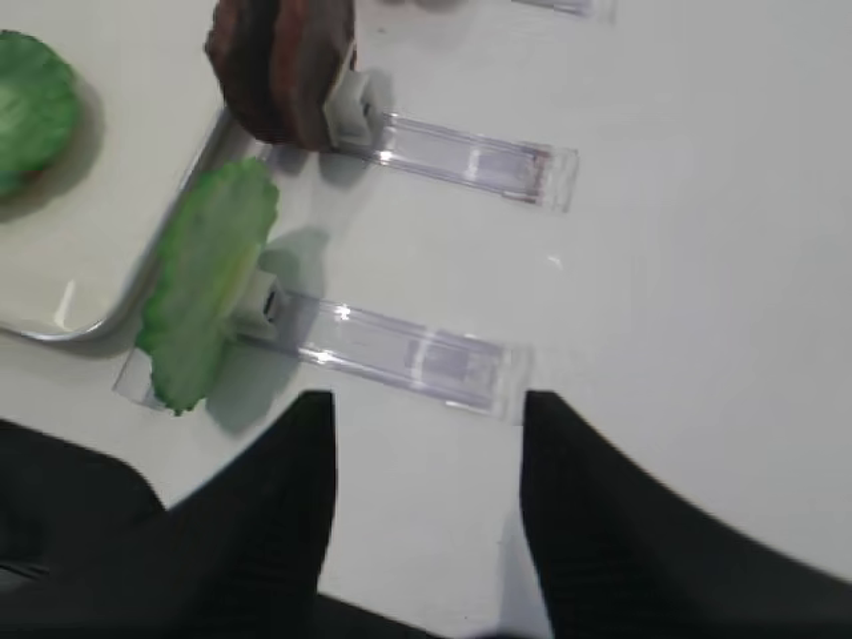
Which way is the white tray near (77, 236), left or right of the gripper jaws?
left

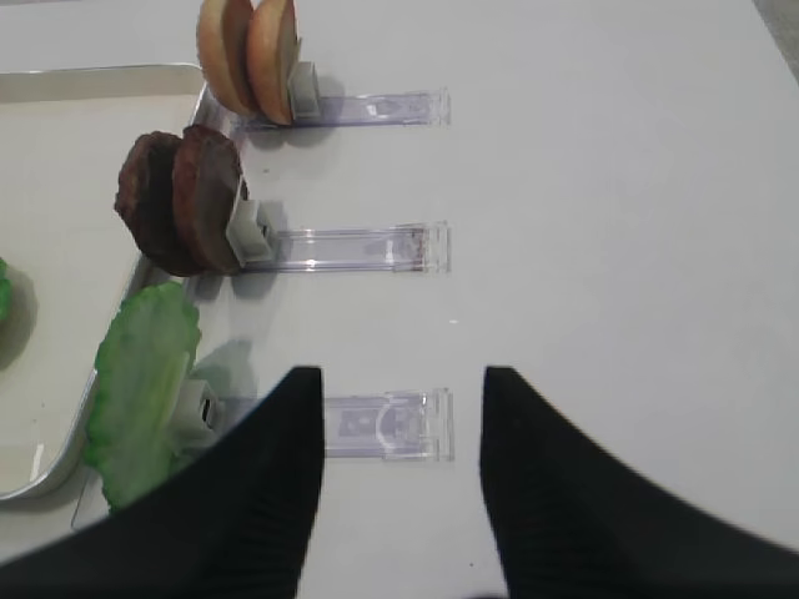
Which way is the tray near (70, 255), left or right of the gripper jaws?
left

